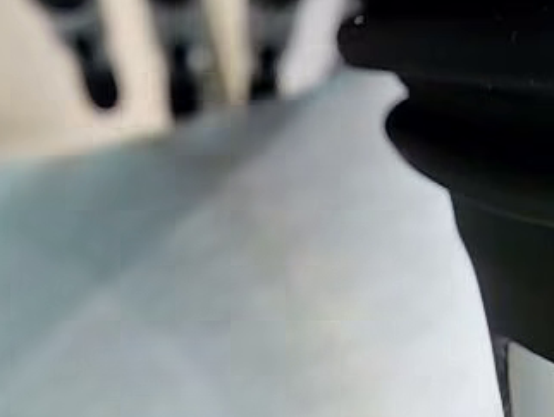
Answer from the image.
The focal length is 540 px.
Estimate the camera's range to pixel (384, 43).
(A) 196 mm (B) 114 mm (C) 39 mm (D) 66 mm
=> D
For this image, is pixel (547, 379) less than 100 mm away from the camera?
(A) Yes (B) No
=> A
Can you tell me which is farther away, pixel (539, 390) or pixel (286, 128)?
(A) pixel (539, 390) (B) pixel (286, 128)
=> B
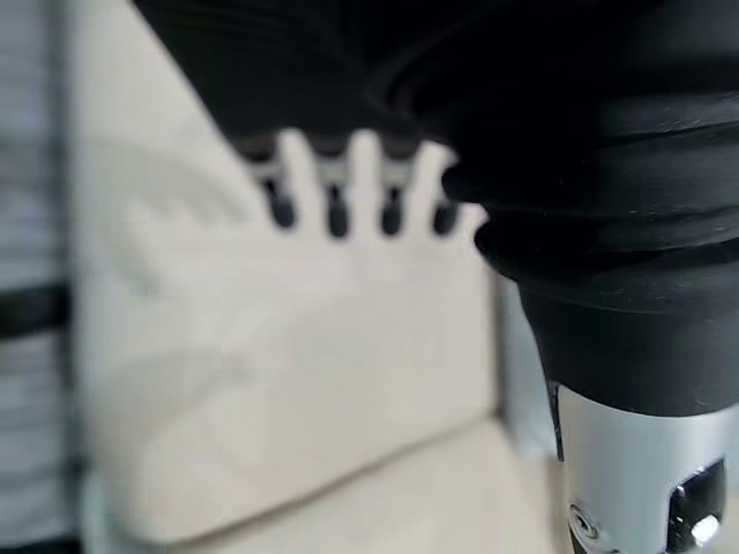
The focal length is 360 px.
Estimate the camera's range to pixel (671, 211).
(A) 62 mm (B) 18 mm (C) 27 mm (D) 41 mm
=> A
For this image, is pixel (194, 31) less than 40 mm away from the camera?
(A) No (B) Yes
=> A
Can you tell me which is farther away, pixel (661, 246) or pixel (625, 463)?
(A) pixel (661, 246) (B) pixel (625, 463)
=> B
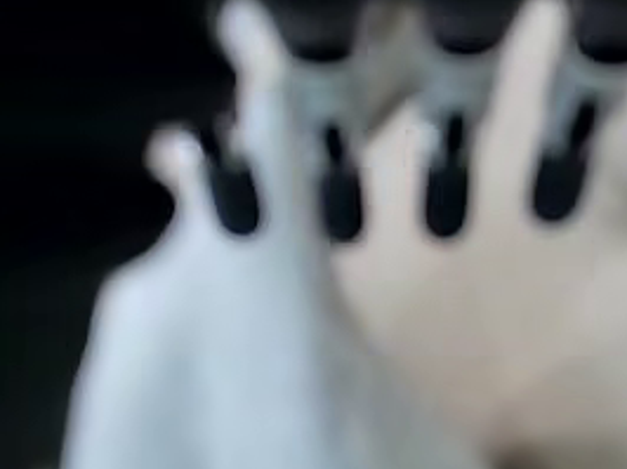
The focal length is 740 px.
Estimate the camera's range to pixel (364, 12).
(A) 114 mm (B) 179 mm
=> A
For this image, is pixel (90, 326) less than 47 mm away from the camera?
(A) No (B) Yes
=> A
Can you tell me which is farther away, pixel (606, 67) or pixel (357, 114)?
(A) pixel (606, 67) (B) pixel (357, 114)
=> B
